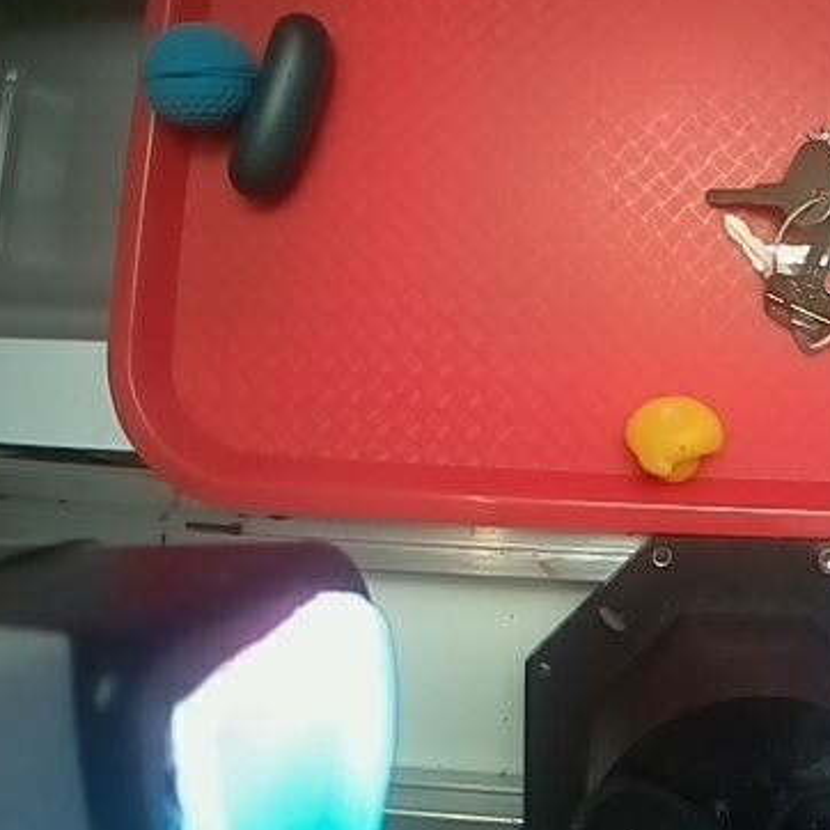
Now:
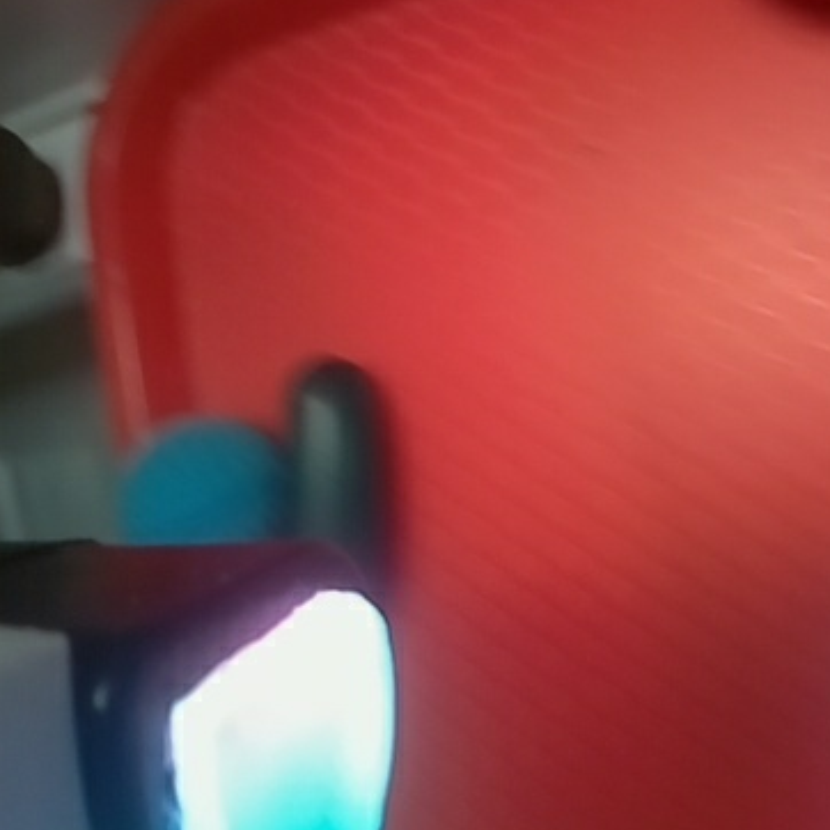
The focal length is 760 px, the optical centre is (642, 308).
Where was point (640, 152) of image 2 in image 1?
out of view
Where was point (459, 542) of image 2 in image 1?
[358, 165]
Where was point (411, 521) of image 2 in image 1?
[330, 145]
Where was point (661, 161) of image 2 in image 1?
out of view
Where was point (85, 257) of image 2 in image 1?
out of view
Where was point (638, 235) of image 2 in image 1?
[531, 7]
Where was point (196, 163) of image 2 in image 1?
out of view
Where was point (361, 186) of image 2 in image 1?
out of view
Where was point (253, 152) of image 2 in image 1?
out of view
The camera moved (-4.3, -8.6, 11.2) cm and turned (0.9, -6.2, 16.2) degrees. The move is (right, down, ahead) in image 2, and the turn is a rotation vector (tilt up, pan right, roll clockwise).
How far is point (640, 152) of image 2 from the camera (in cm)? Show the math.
Same point in image 1: out of view, so can't triangulate
Estimated depth ≈ 20.4 cm
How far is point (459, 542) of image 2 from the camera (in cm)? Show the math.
Same point in image 1: (358, 165)
Lens distortion: small
With the camera's turn undone = (358, 165) rotated by (-0.9, 6.2, -16.2) degrees = (422, 252)
Shift in y = 252 − 542 = -290 px
Pixels from centre = 252 − 308 = -56 px
Depth = (focal length × move down − pixels from centre × move ahead) / shift = (760 × (-8.6) − (-56) × 11.2) / (-290) = (-6536 − (-627.2)) / (-290) = -5908.8 / (-290) = 20.4 cm
